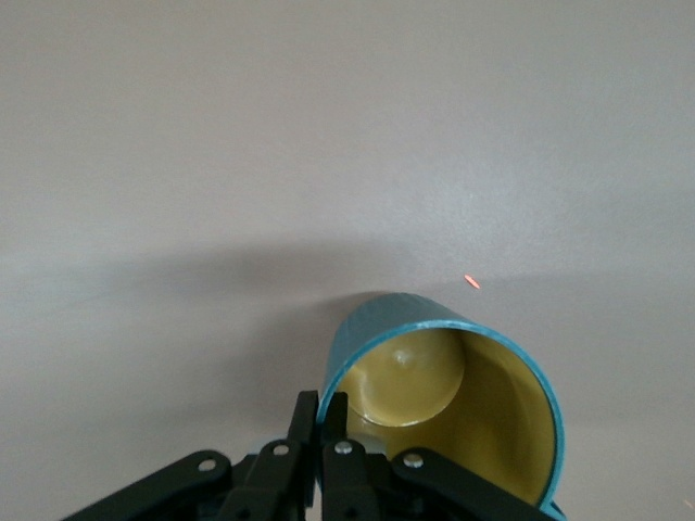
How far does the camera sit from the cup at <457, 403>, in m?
0.221 m
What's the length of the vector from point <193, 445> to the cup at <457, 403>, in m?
0.173 m
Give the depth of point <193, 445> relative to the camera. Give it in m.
0.272 m
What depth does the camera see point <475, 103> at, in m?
0.258 m
